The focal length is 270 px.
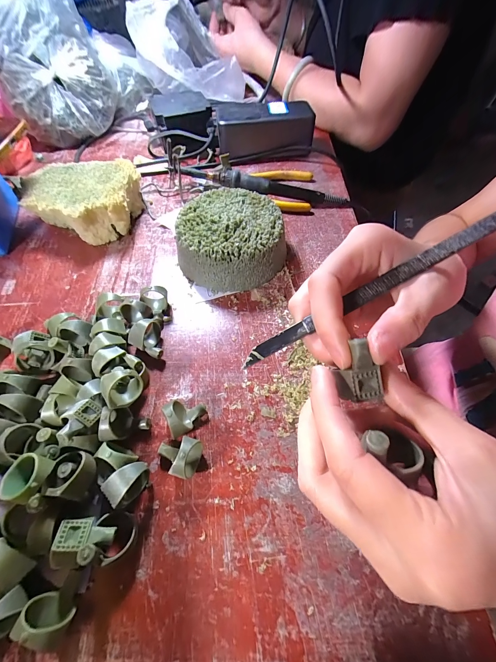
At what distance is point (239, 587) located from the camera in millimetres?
148

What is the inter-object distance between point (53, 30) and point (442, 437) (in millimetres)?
630

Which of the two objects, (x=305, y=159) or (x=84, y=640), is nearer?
(x=84, y=640)

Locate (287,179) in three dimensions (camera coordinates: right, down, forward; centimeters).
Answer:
(5.3, -20.2, 36.0)

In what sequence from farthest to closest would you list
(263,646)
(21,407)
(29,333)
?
(29,333) > (21,407) > (263,646)

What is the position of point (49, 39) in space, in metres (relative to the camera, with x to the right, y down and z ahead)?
(-0.272, -0.399, 0.376)

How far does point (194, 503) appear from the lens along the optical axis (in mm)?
170

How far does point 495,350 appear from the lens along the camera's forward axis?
197 mm

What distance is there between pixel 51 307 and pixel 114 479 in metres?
0.181

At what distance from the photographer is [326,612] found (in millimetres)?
142

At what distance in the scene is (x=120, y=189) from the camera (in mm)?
285

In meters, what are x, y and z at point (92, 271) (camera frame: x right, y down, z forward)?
(-0.160, -0.061, 0.280)

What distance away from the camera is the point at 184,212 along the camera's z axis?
258 millimetres

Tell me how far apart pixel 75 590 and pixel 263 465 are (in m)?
0.122

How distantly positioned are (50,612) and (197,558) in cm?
7.7

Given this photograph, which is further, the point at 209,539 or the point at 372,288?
the point at 209,539

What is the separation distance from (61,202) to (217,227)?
0.534 feet

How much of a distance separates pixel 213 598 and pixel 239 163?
1.474ft

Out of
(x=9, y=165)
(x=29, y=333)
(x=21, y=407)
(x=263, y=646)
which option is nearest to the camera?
(x=263, y=646)

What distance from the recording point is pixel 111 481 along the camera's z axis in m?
0.159

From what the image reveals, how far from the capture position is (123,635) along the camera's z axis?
0.140 m

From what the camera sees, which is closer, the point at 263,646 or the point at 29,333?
the point at 263,646

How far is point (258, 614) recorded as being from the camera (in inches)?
5.57
